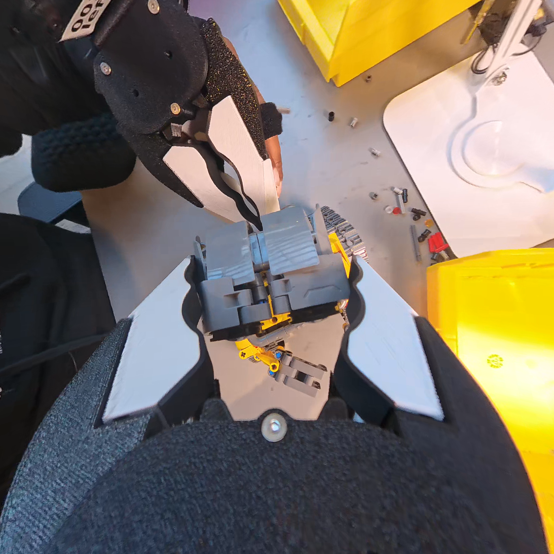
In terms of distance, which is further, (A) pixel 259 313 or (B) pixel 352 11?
(B) pixel 352 11

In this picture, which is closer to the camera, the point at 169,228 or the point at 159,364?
the point at 159,364

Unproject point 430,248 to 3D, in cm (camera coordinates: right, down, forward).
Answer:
(17.8, -3.3, 27.0)

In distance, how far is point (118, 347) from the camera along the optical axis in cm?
7.4

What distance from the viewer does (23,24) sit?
160mm

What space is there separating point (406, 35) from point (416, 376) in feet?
1.268

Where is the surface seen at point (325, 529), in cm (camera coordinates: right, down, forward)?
(0.8, 4.2, 3.9)

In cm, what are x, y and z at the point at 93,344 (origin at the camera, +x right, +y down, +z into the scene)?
(-24.5, 9.1, 31.1)

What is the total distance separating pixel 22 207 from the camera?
47.9cm

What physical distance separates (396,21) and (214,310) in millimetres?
352

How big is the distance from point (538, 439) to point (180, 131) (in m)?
0.443

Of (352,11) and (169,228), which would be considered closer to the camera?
(352,11)

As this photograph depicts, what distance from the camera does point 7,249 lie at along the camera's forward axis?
278 mm

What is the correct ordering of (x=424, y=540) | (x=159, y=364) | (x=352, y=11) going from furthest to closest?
1. (x=352, y=11)
2. (x=159, y=364)
3. (x=424, y=540)

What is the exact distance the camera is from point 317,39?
0.259 meters

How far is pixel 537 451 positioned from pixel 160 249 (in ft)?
1.651

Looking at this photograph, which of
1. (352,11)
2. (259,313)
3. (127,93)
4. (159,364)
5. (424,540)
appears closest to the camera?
(424,540)

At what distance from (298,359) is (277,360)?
0.113ft

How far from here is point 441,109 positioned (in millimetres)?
276

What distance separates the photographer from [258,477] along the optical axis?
1.74 inches

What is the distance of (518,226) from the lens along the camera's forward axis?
0.839ft

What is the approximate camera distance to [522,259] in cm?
18.1

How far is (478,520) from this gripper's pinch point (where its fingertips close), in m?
0.131

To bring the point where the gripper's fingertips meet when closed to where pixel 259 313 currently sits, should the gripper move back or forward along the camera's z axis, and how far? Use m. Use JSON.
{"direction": "back", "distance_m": 0.041}

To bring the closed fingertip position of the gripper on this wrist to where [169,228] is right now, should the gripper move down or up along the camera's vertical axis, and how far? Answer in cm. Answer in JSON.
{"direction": "up", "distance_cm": 5.6}

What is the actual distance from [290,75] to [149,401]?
0.401m

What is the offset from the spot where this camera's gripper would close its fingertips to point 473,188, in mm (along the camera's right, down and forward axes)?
(225, -87, 113)
